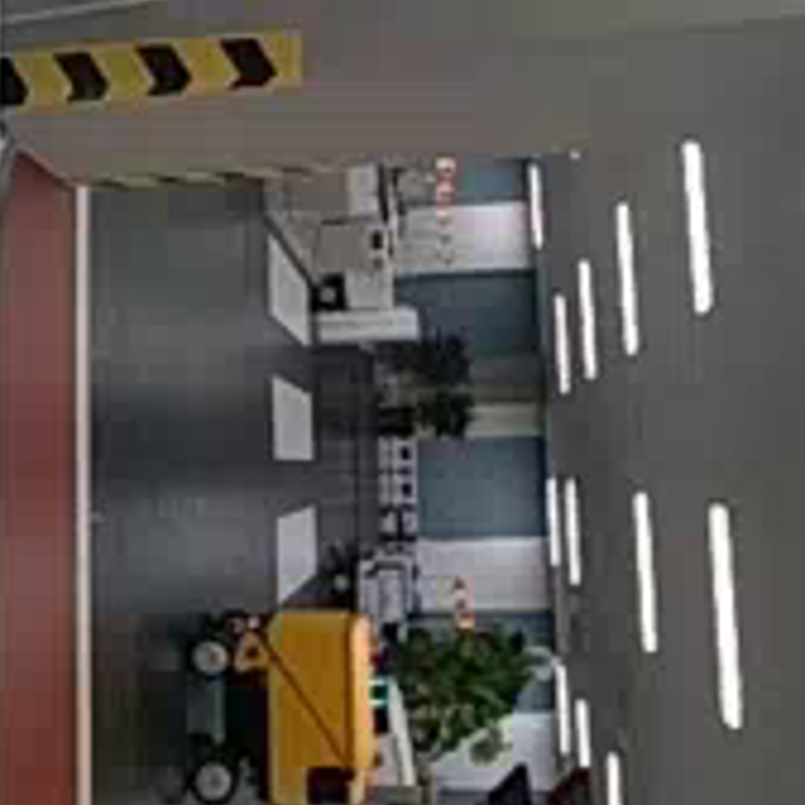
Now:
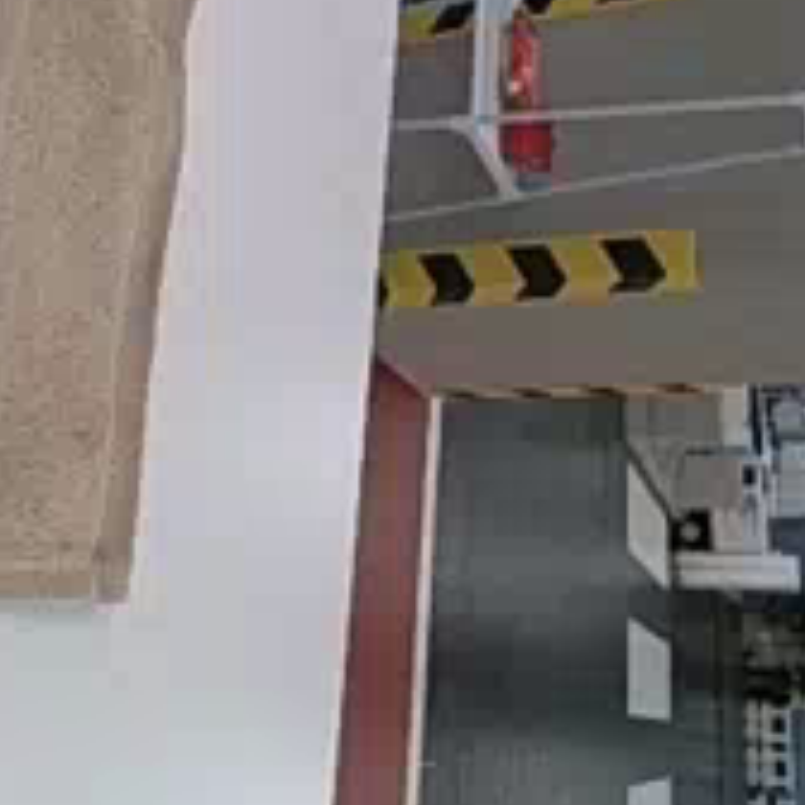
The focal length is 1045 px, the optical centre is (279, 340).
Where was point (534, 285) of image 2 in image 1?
[163, 82]
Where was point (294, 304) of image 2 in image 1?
out of view
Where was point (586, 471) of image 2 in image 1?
[230, 247]
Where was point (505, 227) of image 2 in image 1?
[134, 27]
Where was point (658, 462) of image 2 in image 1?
[297, 233]
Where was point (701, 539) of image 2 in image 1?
[337, 299]
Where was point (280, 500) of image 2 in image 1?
out of view
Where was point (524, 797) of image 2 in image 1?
[185, 537]
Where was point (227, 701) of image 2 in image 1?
out of view
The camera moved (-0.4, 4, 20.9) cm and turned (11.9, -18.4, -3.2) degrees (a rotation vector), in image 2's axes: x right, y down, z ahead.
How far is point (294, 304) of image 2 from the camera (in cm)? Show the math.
In image 1: out of view, so can't triangulate
Depth ≈ 36.7 cm
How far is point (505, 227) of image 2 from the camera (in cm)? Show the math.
In image 1: (134, 27)
Lens distortion: small
Corrected for the turn = (134, 27) rotated by (-11.9, 18.4, 3.2) degrees = (484, 255)
Disparity in y = 255 − 227 = 28 px
Pixels from centre = 255 − 340 = -85 px
Depth = (focal length × move down − pixels from centre × move ahead) / disparity = (1045 × 4 − (-85) × 20.9) / 28 = (4180 − (-1776.5)) / 28 = 5956.5 / 28 = 212.7 cm
